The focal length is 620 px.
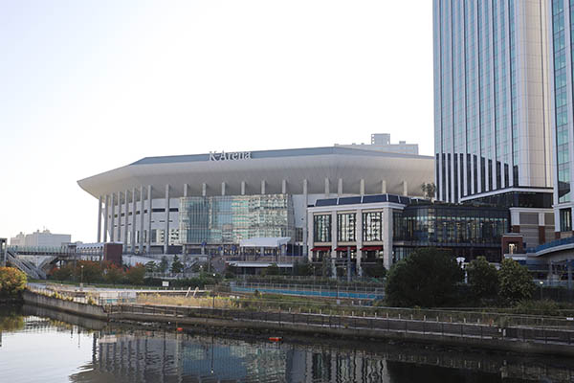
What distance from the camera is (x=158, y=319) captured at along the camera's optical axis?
70.7 metres

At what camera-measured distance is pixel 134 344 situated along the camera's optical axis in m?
56.5

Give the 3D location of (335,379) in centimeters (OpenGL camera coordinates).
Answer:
(326, -1270, -4181)

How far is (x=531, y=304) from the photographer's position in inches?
2208

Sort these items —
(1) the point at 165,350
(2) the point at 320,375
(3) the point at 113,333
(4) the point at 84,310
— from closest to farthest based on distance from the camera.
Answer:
(2) the point at 320,375
(1) the point at 165,350
(3) the point at 113,333
(4) the point at 84,310

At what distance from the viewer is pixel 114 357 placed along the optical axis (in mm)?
50188

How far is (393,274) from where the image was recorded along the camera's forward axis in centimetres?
6250

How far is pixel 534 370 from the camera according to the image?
4319cm

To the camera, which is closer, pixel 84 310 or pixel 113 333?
pixel 113 333

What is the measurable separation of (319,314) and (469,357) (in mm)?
16282

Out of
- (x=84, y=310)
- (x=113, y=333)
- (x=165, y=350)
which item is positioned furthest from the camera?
(x=84, y=310)

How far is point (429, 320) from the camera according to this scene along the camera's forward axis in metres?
53.5

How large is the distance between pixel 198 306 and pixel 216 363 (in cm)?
2291

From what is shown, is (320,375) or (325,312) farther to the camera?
(325,312)

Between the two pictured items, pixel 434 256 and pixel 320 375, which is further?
pixel 434 256

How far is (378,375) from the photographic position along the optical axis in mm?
42656

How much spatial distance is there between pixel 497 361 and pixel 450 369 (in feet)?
14.4

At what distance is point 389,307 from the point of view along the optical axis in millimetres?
58562

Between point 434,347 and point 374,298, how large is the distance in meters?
18.3

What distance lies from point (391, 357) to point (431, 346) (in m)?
4.80

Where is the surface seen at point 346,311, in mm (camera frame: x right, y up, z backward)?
(5792, -11631, -59969)

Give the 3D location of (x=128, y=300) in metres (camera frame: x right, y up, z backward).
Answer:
(-20.09, -13.78, -78.56)

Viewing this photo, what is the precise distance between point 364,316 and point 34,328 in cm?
3617
